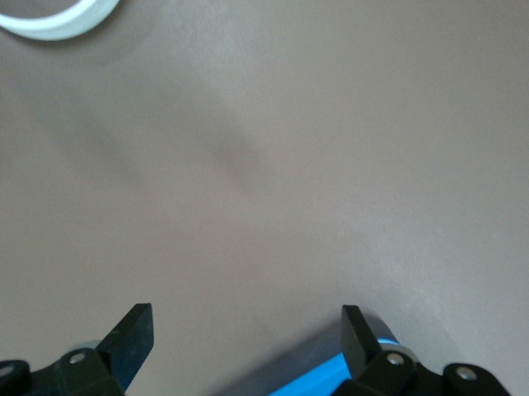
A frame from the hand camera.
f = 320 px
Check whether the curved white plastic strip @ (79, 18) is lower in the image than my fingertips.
No.
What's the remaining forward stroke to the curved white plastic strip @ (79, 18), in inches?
4.6 in ahead.
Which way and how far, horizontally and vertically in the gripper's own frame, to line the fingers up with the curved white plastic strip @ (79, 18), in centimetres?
Go 14.5 cm left and 20.4 cm up.
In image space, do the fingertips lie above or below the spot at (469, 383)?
The fingertips appear above the spot at (469, 383) in the picture.
